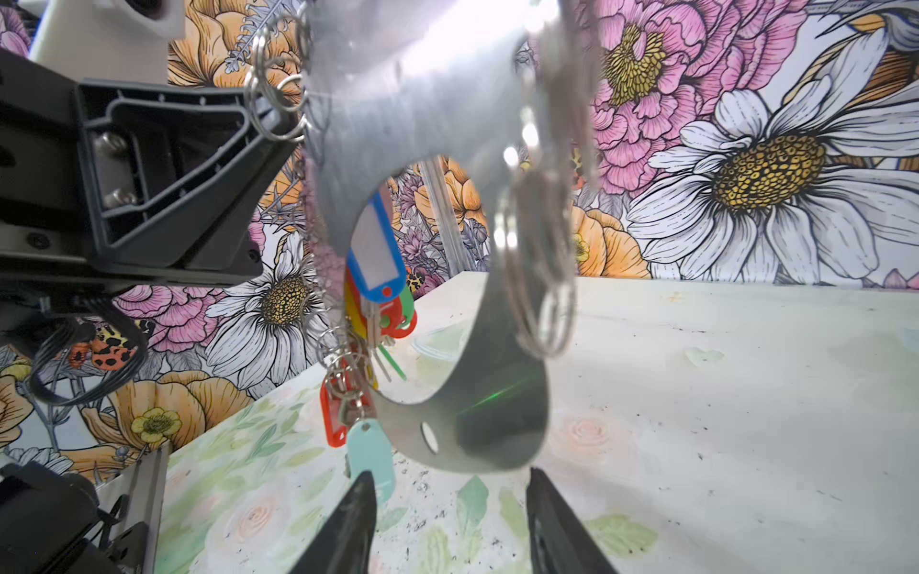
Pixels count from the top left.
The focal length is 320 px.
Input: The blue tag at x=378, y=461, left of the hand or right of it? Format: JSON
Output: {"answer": "left"}
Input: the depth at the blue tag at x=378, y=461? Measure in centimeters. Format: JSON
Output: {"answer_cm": 11}
